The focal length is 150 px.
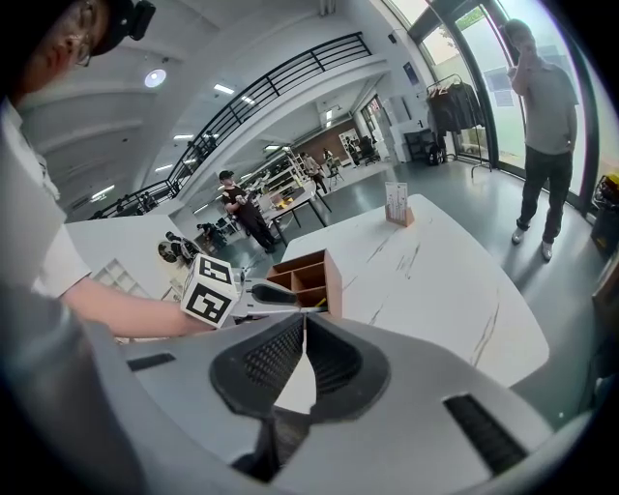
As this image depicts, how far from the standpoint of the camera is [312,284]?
0.399 m

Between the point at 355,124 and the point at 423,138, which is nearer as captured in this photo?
the point at 423,138

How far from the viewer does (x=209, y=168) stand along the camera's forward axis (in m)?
3.616

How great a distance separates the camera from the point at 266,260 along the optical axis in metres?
2.603

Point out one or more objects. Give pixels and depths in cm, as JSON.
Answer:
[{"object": "box", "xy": [307, 276], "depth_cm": 38.4}]

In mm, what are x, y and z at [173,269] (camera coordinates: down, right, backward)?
(563, -3084, -2629)

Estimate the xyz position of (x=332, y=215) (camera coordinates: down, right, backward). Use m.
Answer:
(-0.590, 0.473, -2.858)

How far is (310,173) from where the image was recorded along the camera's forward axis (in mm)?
4182

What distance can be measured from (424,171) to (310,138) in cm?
410.1

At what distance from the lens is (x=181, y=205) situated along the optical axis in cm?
408.3

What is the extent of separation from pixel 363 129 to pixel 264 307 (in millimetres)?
6179

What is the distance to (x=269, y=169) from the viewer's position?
3917 mm

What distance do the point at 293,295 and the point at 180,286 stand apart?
3697 millimetres

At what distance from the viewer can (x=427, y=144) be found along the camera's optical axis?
2127 mm

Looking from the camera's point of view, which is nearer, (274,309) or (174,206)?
(274,309)

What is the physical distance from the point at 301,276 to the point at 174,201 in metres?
5.996

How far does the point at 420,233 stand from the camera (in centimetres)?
39.4

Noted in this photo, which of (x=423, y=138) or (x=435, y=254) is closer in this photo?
(x=435, y=254)
